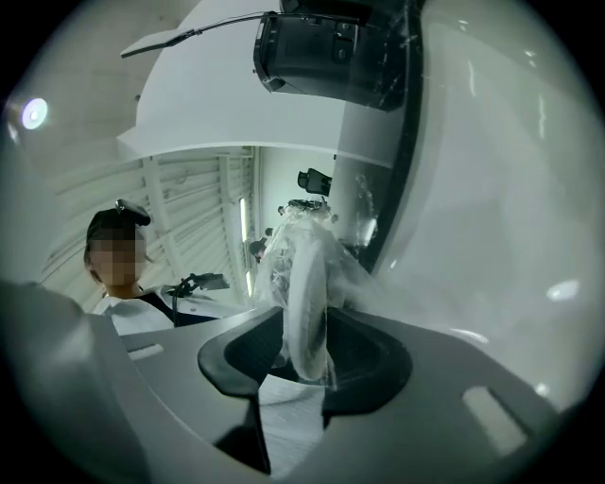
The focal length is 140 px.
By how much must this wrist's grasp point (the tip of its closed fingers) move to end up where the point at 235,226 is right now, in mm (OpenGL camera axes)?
(-1724, 367, -3290)

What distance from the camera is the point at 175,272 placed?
1.774m

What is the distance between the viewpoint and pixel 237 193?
3.453 m

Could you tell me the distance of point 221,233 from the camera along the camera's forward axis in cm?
312.7

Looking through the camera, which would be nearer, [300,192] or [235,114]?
[235,114]

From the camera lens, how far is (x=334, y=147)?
22.82 inches

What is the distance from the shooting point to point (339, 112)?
1.649 ft

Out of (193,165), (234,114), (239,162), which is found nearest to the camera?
(234,114)

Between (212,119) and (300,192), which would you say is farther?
(300,192)

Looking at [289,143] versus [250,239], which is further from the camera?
[250,239]

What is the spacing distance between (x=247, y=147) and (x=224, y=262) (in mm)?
2949

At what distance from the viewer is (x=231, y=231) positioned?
10.651 feet

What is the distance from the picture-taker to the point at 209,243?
269.1 cm

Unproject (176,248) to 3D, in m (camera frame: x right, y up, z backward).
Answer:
(-1.820, -0.133, -1.627)

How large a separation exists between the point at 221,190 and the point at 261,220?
1867 millimetres

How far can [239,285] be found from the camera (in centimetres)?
416.0

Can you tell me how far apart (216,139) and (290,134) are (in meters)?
0.390

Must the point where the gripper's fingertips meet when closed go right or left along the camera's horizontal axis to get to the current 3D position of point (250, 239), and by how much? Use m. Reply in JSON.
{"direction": "left", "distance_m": 1.687}

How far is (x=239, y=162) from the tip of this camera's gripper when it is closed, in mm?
4017

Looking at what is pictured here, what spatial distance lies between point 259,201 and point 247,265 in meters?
2.062

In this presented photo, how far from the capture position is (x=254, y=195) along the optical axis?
400.7cm

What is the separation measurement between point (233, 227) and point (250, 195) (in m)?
1.272

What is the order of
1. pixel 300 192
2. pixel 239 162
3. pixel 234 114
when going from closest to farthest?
pixel 234 114
pixel 239 162
pixel 300 192

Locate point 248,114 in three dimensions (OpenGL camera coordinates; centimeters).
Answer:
(-26.4, 58.3, -51.9)

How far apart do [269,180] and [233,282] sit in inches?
129.11

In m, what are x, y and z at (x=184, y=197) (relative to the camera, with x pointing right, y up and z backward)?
(-1.901, 0.664, -1.833)
